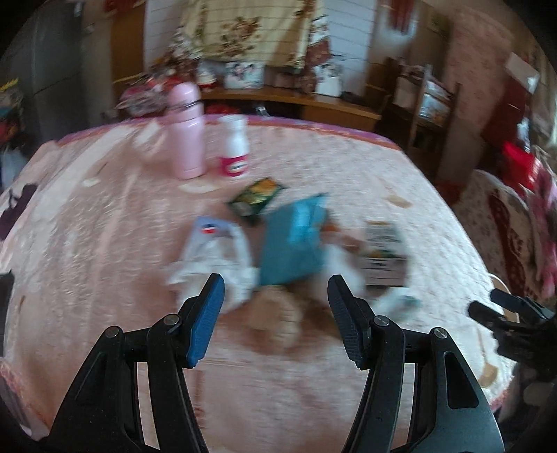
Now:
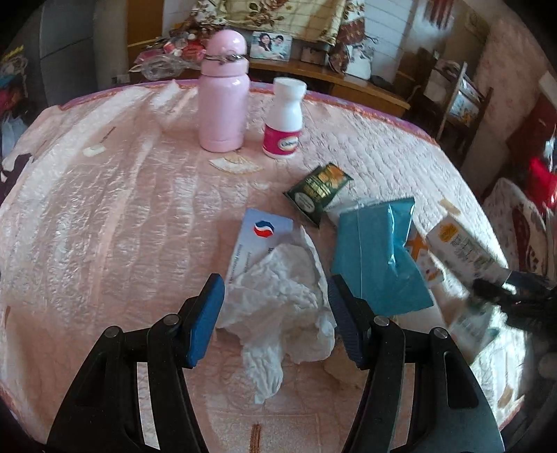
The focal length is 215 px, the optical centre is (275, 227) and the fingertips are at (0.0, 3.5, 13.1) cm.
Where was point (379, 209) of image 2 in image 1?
[291, 204]
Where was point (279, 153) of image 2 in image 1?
[230, 175]
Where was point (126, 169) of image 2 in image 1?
[117, 195]
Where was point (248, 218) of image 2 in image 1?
[200, 223]
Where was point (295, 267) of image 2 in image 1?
[225, 250]
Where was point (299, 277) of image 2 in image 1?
[228, 257]
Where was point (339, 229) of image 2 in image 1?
[266, 226]
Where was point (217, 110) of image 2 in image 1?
[181, 147]
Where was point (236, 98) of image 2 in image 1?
[194, 136]
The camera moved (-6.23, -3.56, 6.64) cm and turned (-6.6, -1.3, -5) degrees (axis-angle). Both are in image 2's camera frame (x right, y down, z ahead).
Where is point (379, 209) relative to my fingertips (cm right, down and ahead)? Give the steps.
Match in image 1: (291, 204)
Lens distortion: too large to triangulate
Depth by eye ≈ 17.0 cm
Right of the camera ≈ 9.0 cm
Down from the camera ≈ -1.6 cm
From the fingertips = (right, down, depth) - fingertips = (9.0, -1.6, 17.0) - (0.0, 3.5, 13.1) = (9.0, -5.1, 3.9) cm
Between the fingers? no
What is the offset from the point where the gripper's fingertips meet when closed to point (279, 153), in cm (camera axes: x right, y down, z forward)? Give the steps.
Match in image 1: (230, 175)
Lens distortion: small
Without the rotation = (230, 175) rotated by (6.6, 1.3, 5) degrees = (239, 145)
Disparity in x = 239 - 279 = -40 px
Pixels from centre = 239 - 275 = -36 px
Depth = (focal length × move right - pixels from centre × move ahead) / disparity = (215 × (-6.23) - (-36) × 6.64) / (-40) = (-1339.45 - (-239.04)) / (-40) = -1100.41 / (-40) = 27.5 cm
Right of the camera ≈ 0.5 cm
Down from the camera ≈ -9.9 cm
From the fingertips = (right, down, depth) - fingertips = (0.5, -9.9, 27.5) - (0.0, 3.5, 13.1) = (0.5, -13.4, 14.4) cm
Between the fingers? no
